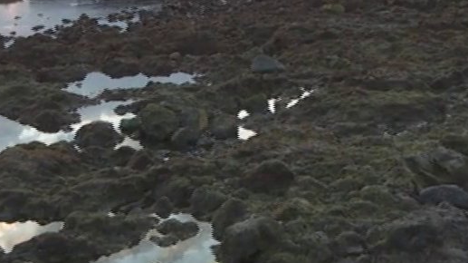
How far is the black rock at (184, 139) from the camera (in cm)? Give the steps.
Edges: (171, 137), (200, 137)
Physical size: about 20.8 cm
Apparent size = 200 - 171 = 29 px
Focal length: about 700 px
Depth = focal length * physical size / apparent size = 700 * 20.8 / 29 = 502.1 cm
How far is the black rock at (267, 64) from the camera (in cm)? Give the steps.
Edges: (250, 65), (284, 66)
Physical size: about 33.5 cm
Apparent size = sqrt((284 - 250)^2 + (66 - 65)^2) = 34 px
Depth = focal length * physical size / apparent size = 700 * 33.5 / 34 = 689.7 cm
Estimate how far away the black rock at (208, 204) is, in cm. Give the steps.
Edges: (189, 200), (226, 199)
Physical size: about 20.4 cm
Apparent size = sqrt((226 - 189)^2 + (200 - 199)^2) = 37 px
Depth = focal length * physical size / apparent size = 700 * 20.4 / 37 = 385.9 cm
